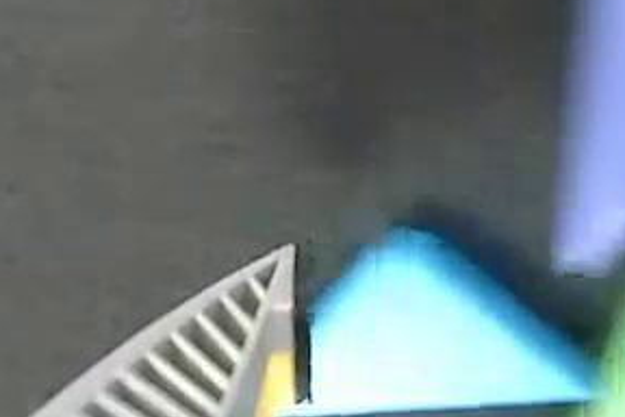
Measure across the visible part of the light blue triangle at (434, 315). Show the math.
Real span ≈ 2.3 cm
Opposite edges: (430, 235), (440, 409)
Apparent span = √((440 - 430)² + (409 - 235)²) = 174 px
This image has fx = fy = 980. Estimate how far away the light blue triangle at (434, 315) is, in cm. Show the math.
Depth = focal length · real span / apparent span = 980 · 2.3 / 174 = 13.0 cm
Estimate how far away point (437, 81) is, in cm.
12.5
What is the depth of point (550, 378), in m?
0.126
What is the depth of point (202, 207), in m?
0.135
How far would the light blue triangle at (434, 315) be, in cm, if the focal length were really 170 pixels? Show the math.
Depth = focal length · real span / apparent span = 170 · 2.3 / 174 = 2.2 cm
